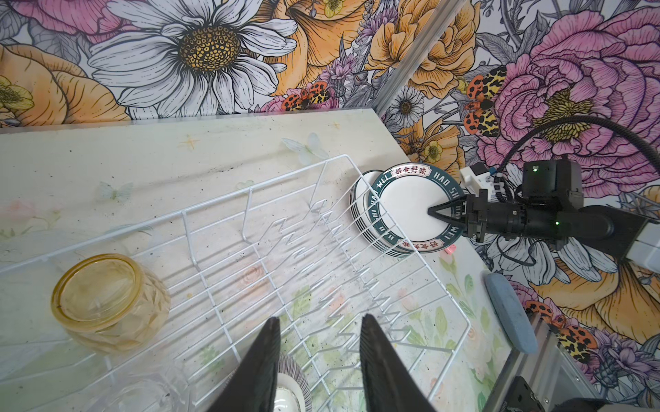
| gap fingertips the yellow tumbler near [107, 302] (m) | 0.22 |
| the bowl near [286, 388] lateral side relative to the gripper | left |
| Vertical direction from the tool axis to the bowl near [286, 388] in wrist view | down |
| forward reach from the gripper tips to the bowl near [286, 388] (m) | 0.08 |
